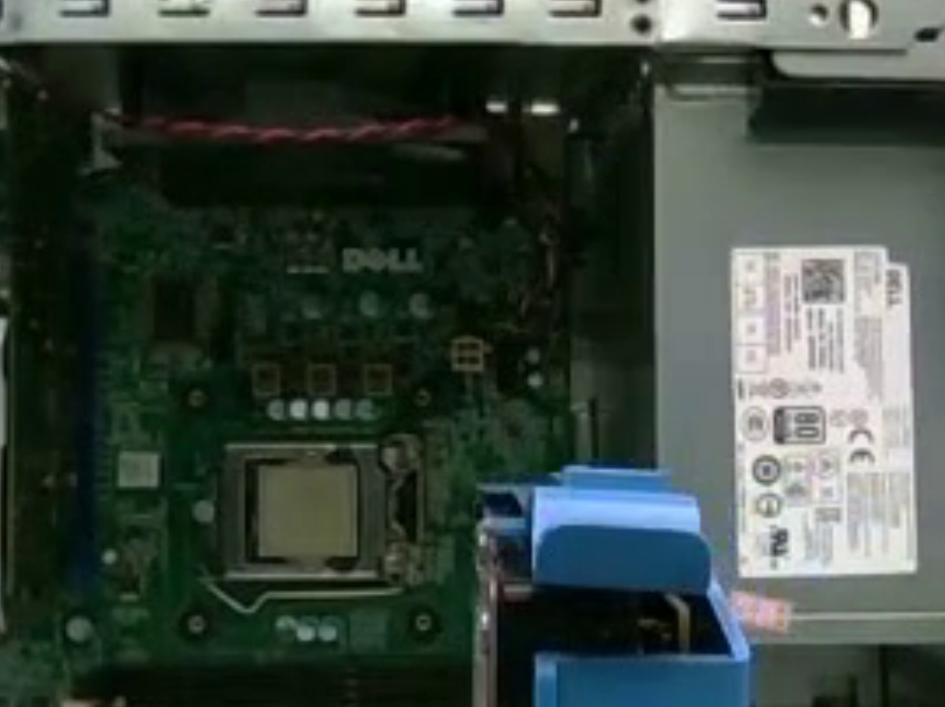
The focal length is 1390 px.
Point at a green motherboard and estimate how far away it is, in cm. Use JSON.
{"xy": [180, 421], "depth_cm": 45.8}
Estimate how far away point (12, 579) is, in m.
0.386
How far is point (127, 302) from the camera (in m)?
0.459
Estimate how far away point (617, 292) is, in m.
0.407
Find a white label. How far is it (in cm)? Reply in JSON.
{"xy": [820, 316], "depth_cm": 32.6}
